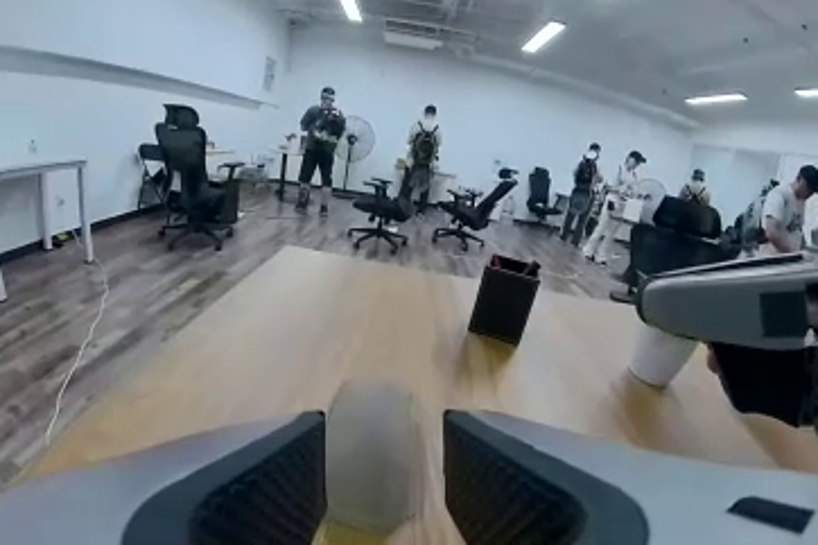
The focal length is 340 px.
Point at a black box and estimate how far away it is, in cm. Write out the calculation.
Location: (511, 281)
Edges: (480, 290), (532, 306)
Apparent size = sqrt((532 - 480)**2 + (306 - 290)**2) = 54 px
Physical size ~ 8.5 cm
Distance = focal length * physical size / apparent size = 340 * 8.5 / 54 = 53.5 cm
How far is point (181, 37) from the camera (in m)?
2.935
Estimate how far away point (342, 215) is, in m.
4.621
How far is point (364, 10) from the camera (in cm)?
491.6
